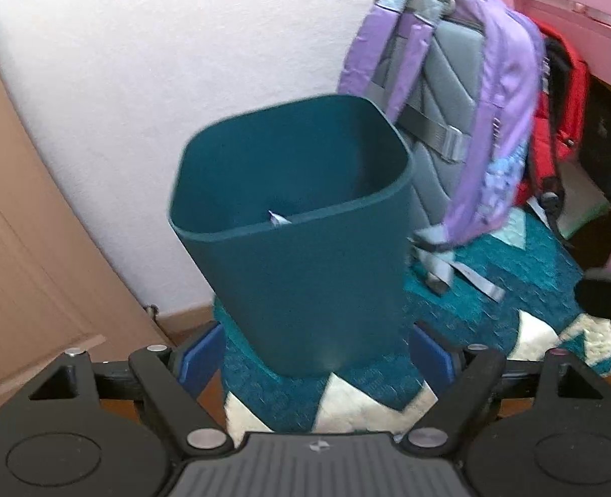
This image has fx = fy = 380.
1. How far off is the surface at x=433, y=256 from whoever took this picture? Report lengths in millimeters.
The camera is 520 millimeters from the surface at x=433, y=256.
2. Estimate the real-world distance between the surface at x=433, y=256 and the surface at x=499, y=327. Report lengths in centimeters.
It comes to 14.6 centimeters.
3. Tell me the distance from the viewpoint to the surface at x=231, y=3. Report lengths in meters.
Depth: 0.540 meters.
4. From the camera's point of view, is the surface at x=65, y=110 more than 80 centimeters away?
nope
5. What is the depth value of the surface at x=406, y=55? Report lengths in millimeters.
Roughly 465 millimeters.
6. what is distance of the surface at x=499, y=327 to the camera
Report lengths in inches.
Roughly 19.1 inches.
